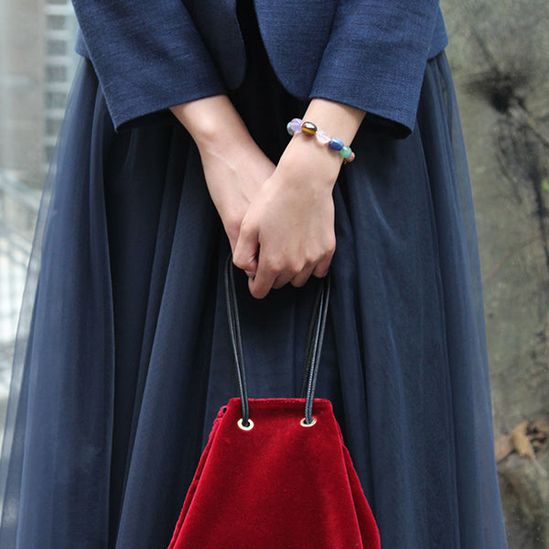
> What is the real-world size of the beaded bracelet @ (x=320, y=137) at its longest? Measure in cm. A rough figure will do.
About 7 cm.
